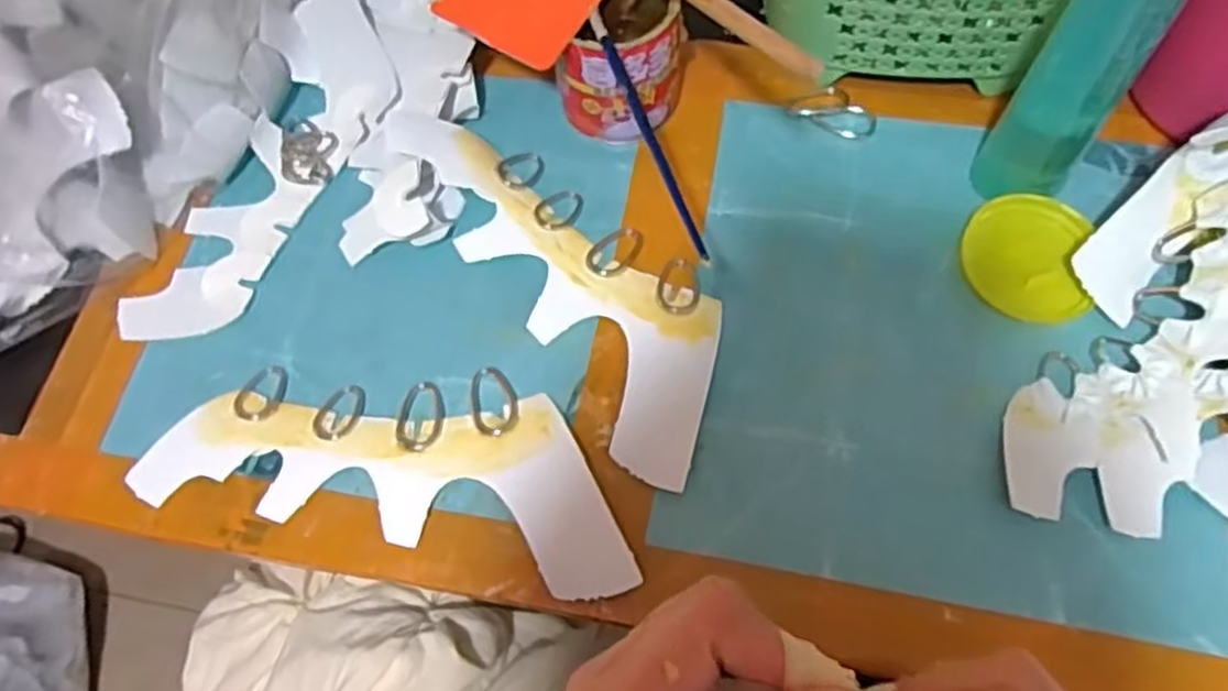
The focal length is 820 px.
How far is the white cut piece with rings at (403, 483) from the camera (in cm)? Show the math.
Opposite edges: (132, 466), (641, 584)
Actual size parallel to the image plane ≈ 23.4 cm
Apparent size = sqrt((641 - 132)^2 + (584 - 466)^2) = 522 px
Distance = focal length * actual size / apparent size = 820 * 23.4 / 522 = 36.8 cm
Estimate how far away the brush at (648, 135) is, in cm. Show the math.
Opposite edges: (592, 11), (708, 262)
Actual size parallel to the image plane ≈ 11.9 cm
Apparent size = sqrt((708 - 592)^2 + (262 - 11)^2) = 277 px
Distance = focal length * actual size / apparent size = 820 * 11.9 / 277 = 35.2 cm
